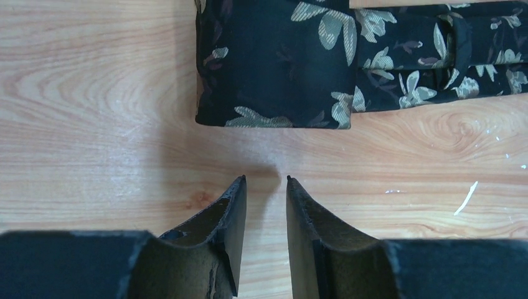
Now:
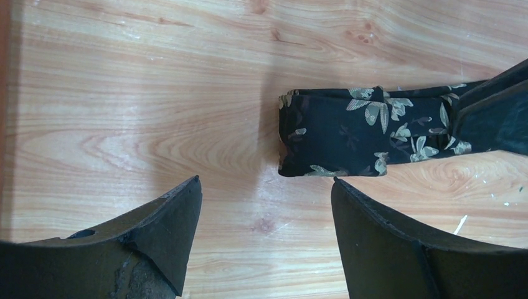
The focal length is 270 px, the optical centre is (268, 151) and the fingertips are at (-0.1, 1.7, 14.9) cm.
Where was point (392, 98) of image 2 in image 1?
[368, 9]
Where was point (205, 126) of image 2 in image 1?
[98, 53]
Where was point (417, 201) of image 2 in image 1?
[415, 164]
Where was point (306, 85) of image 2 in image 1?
out of view
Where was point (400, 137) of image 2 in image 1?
[380, 71]
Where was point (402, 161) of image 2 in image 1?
[389, 106]
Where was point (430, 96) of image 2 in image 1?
[422, 14]
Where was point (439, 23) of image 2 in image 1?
out of view
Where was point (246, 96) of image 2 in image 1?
[157, 10]
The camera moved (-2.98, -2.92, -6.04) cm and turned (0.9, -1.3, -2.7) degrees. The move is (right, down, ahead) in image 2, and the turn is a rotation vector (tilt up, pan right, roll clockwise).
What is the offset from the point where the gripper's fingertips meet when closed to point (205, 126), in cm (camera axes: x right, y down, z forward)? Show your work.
Same point in image 1: (98, 53)
Lens distortion: small
Corrected for the turn = (98, 53) rotated by (-0.9, 1.3, 2.7) degrees = (112, 51)
Disparity in x = 112 - 205 = -93 px
Pixels from centre = 112 - 268 = -156 px
Depth = (focal length · move right - pixels from centre · move ahead) / disparity = (270 · (-2.98) - (-156) · (-6.04)) / (-93) = (-804.6 - 942.24) / (-93) = -1746.84 / (-93) = 18.8 cm
Right of the camera = (x - centre x) · depth / focal length = (205 - 268) · 18.8 / 270 = -4.4 cm
Down from the camera = (y - centre y) · depth / focal length = (126 - 151) · 18.8 / 270 = -1.7 cm
Offset = (right, down, depth) - fingertips = (-4.4, -1.7, 18.8) - (-0.1, 1.7, 14.9) = (-4.3, -3.4, 3.9) cm
Would closing now pinch that exact spot? no
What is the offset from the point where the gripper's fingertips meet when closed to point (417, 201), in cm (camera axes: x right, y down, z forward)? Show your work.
Same point in image 1: (415, 164)
Lens distortion: small
Corrected for the turn = (415, 164) rotated by (-0.9, 1.3, 2.7) degrees = (422, 176)
Disparity in y = 176 - 201 = -25 px
Pixels from centre = 176 - 151 = 25 px
Depth = (focal length · move down - pixels from centre · move ahead) / disparity = (270 · (-2.92) - 25 · (-6.04)) / (-25) = (-788.4 - (-151)) / (-25) = -637.4 / (-25) = 25.5 cm
Right of the camera = (x - centre x) · depth / focal length = (417 - 268) · 25.5 / 270 = 14.1 cm
Down from the camera = (y - centre y) · depth / focal length = (201 - 151) · 25.5 / 270 = 4.7 cm
Offset = (right, down, depth) - fingertips = (14.1, 4.7, 25.5) - (-0.1, 1.7, 14.9) = (14.2, 3.0, 10.6) cm
Would closing now pinch that exact spot? no
